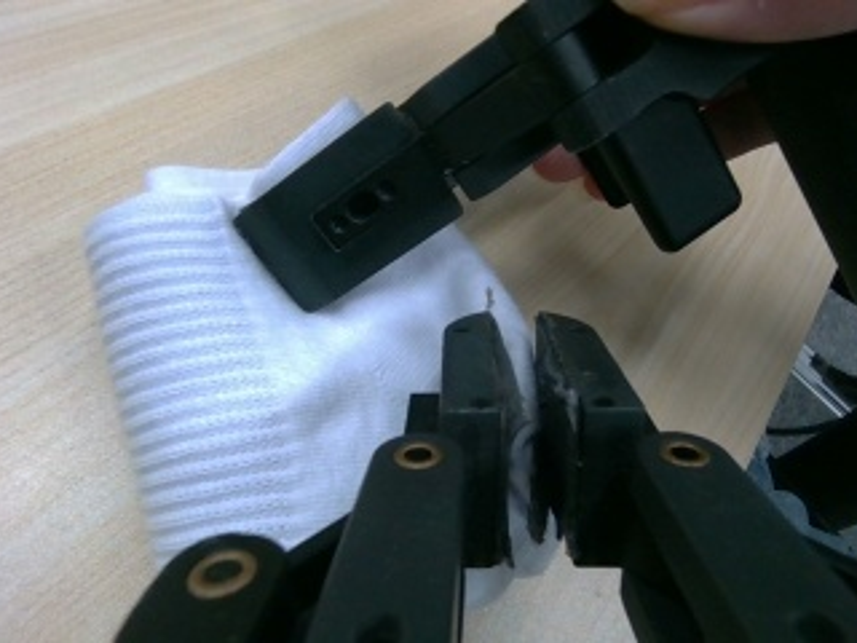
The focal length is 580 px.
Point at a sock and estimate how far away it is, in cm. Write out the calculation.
Pixel: (210, 363)
Endpoints: (125, 426), (523, 326)
Size in the image = sqrt((523 - 125)**2 + (426 - 326)**2) = 410 px
Physical size ~ 7.6 cm
Distance = focal length * physical size / size in the image = 580 * 7.6 / 410 = 10.8 cm
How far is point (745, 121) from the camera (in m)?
0.140
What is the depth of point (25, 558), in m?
0.102
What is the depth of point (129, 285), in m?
0.106
